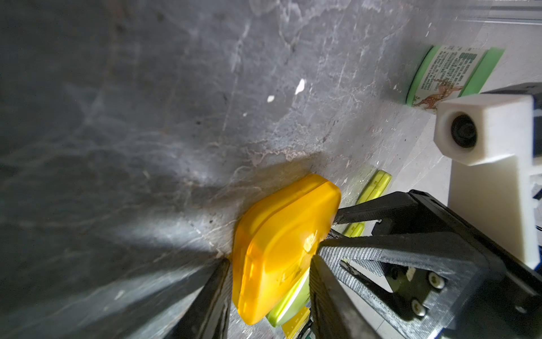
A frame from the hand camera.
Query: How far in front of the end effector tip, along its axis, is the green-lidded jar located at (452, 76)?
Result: 12.8 centimeters
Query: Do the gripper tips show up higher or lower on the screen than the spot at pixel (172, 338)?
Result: Higher
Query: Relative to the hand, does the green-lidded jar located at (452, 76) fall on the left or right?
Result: Right
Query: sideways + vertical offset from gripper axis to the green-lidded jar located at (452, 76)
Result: 16.9 centimeters to the right; 7.5 centimeters up
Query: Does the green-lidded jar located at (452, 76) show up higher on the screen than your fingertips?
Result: Yes
